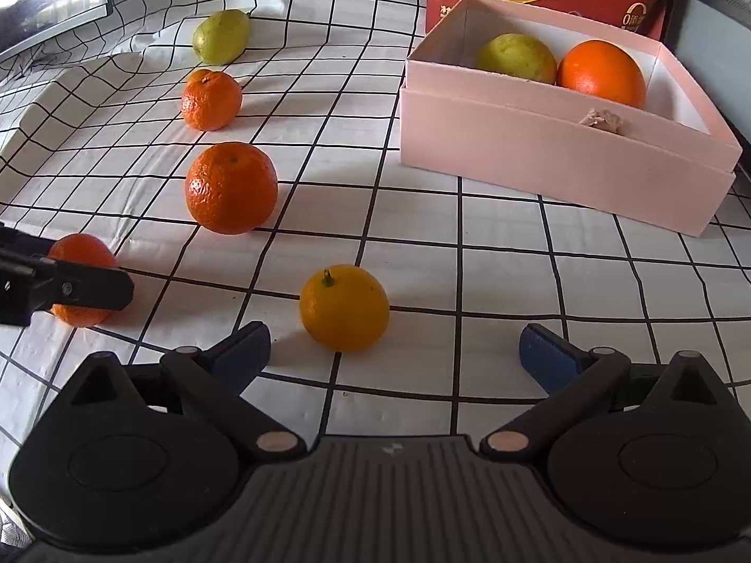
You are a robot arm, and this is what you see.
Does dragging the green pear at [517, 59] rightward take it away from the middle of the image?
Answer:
yes
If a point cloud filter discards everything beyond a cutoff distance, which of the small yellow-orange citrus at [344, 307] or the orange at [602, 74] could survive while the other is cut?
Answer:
the small yellow-orange citrus
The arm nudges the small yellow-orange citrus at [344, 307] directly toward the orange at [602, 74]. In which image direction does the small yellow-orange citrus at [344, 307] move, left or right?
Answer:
right
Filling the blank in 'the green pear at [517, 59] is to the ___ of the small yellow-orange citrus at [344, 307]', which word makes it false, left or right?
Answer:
left
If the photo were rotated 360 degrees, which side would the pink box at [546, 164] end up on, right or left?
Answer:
right
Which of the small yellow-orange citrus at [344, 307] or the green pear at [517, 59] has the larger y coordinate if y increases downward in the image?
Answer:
the small yellow-orange citrus
